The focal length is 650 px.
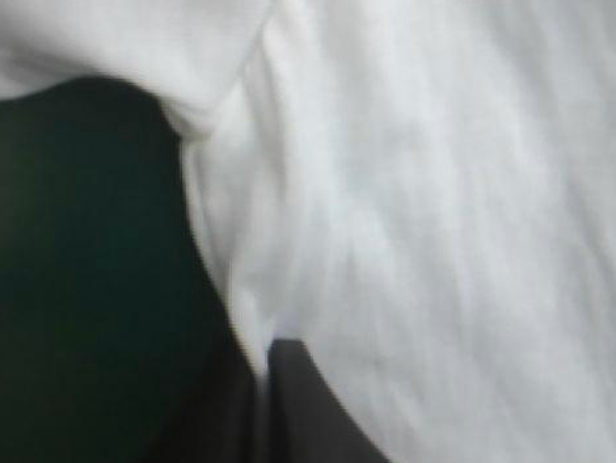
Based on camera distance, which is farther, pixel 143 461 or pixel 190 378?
pixel 190 378

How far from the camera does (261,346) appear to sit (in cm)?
11.2

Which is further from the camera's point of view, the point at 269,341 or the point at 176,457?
the point at 269,341

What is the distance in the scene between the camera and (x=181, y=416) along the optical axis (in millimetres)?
88

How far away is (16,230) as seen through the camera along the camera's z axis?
0.335ft

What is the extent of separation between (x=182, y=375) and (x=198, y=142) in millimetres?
41

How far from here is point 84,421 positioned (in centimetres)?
11.3

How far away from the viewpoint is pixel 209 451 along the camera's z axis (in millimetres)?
80

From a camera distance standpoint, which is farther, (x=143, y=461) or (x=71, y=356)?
(x=71, y=356)

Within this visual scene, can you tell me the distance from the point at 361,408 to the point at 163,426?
37mm

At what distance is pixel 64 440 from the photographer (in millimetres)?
113

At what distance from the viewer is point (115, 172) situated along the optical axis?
0.342 feet

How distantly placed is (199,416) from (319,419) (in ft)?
0.05

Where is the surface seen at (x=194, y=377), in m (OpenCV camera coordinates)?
(-0.020, 0.026, 0.114)

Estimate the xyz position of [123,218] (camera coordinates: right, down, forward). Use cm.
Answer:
(-3.0, -0.2, 10.5)

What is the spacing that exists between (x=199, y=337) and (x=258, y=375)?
0.01 metres

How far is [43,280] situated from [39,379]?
0.060 ft

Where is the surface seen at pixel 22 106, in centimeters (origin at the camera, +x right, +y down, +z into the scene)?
(-4.5, -2.0, 10.0)

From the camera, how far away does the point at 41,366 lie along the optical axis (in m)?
0.11

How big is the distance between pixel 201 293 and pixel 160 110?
1.26 inches

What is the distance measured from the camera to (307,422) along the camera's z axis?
8.8cm
